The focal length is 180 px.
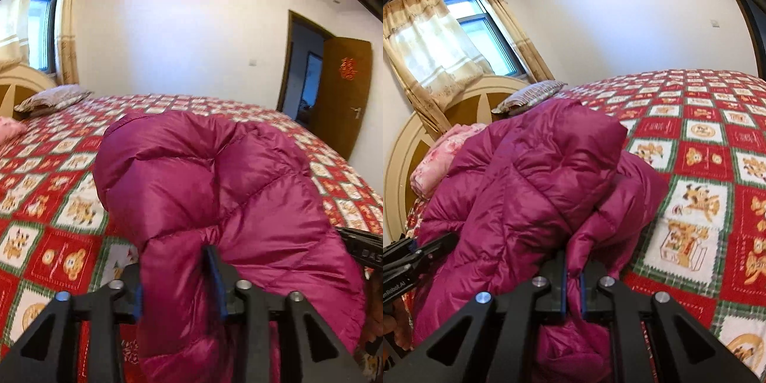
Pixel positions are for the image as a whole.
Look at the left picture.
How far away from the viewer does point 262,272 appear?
10.5 centimetres

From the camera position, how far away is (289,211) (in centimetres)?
12.6

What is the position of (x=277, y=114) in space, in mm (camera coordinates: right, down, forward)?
(611, -548, 1088)

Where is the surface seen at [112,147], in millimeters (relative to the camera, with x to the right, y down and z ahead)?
(-65, -38, 138)

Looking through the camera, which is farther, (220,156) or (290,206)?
(220,156)

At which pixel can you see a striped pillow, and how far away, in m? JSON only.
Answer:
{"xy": [54, 98], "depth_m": 0.813}

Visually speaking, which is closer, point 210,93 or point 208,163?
point 208,163

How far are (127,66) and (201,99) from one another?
4.276 feet

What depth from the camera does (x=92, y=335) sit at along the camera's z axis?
1.52 inches

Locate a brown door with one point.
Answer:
[344,94]

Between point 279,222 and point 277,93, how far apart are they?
2.527 metres

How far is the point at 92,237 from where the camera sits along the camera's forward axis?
0.697 feet

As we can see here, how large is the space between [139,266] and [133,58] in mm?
2300

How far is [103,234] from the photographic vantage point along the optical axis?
0.220 meters

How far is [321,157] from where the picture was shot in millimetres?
554

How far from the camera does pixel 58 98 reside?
2.799 feet

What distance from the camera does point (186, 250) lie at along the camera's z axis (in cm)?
10.4

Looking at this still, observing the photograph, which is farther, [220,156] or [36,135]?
[36,135]

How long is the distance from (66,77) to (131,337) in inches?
77.76
